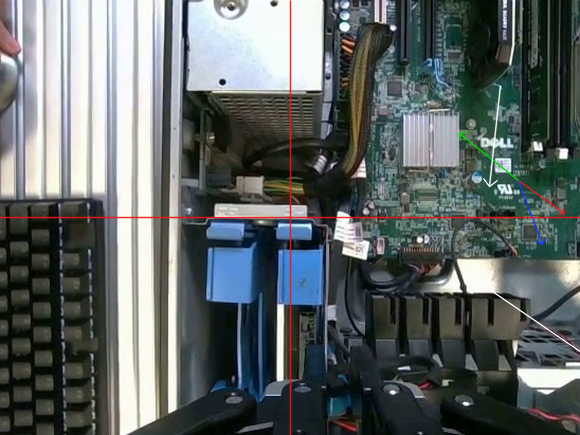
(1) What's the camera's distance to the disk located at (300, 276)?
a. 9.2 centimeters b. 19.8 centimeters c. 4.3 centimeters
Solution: b
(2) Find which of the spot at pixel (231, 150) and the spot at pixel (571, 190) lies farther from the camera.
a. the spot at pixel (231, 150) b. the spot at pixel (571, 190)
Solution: b
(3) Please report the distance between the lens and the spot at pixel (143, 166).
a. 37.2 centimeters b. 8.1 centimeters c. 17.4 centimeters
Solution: a
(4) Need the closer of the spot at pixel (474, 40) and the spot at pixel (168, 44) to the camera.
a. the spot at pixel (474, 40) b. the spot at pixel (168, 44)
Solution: b
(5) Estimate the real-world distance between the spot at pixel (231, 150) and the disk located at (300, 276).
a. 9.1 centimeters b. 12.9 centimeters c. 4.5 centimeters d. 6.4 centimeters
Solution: a
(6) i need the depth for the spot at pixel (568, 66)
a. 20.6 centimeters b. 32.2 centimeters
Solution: b
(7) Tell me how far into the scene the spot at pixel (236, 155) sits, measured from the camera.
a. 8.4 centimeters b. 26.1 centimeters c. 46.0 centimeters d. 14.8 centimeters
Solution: b
